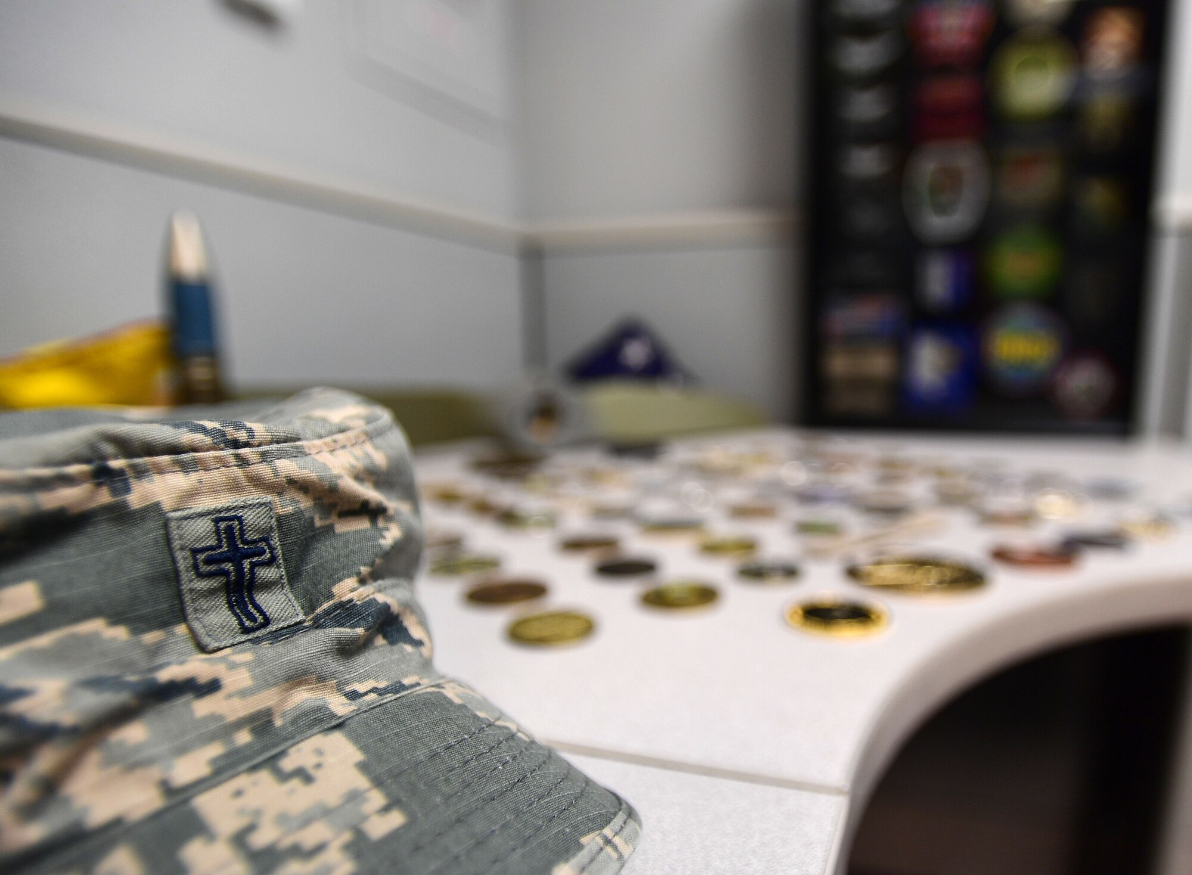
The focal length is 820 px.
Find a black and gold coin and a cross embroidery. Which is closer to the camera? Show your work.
Black and gold coin: pixel (916, 574), depth ~ 36.5 cm
Cross embroidery: pixel (236, 567), depth ~ 17.6 cm
Depths: 17.6 < 36.5
Closer to the camera: cross embroidery
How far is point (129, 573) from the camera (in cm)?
16.3
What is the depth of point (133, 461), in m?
0.17
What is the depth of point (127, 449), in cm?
16.8
